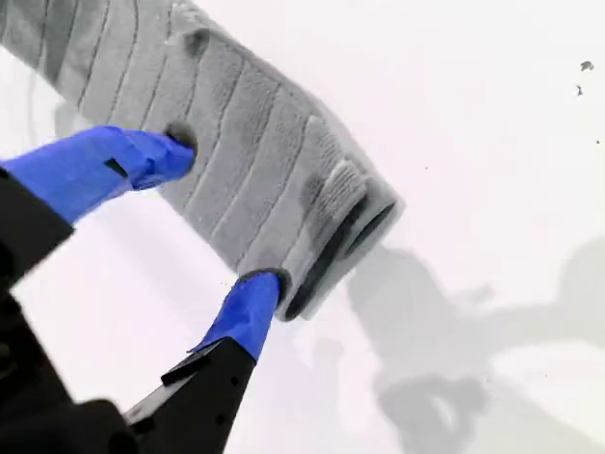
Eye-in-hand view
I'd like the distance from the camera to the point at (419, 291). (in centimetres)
19.6

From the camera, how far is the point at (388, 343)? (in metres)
0.203

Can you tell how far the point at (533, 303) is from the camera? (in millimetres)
180

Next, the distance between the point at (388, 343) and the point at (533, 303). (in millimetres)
64

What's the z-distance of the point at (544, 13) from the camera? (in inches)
6.2

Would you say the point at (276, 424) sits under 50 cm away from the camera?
yes

